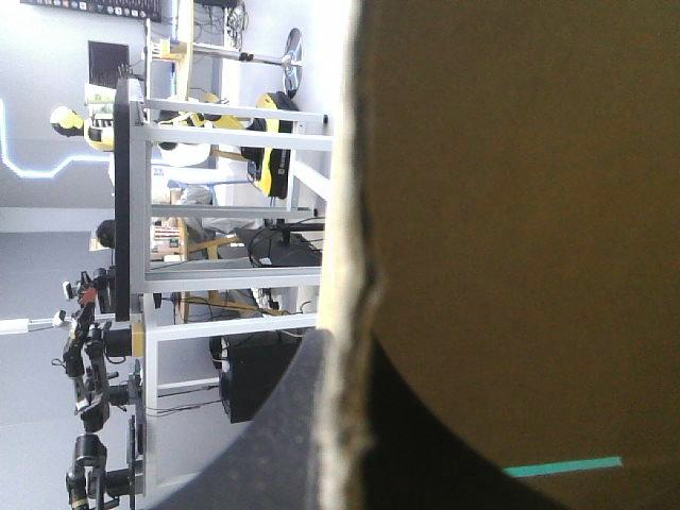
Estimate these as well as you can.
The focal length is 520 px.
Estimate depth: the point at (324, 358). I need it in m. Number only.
0.100
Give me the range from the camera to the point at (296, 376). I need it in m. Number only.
0.094
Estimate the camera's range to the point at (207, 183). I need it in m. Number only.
3.934
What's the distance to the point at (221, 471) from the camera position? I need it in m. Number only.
0.067
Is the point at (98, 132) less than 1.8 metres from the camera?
No.
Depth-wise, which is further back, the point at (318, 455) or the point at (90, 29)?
point at (90, 29)
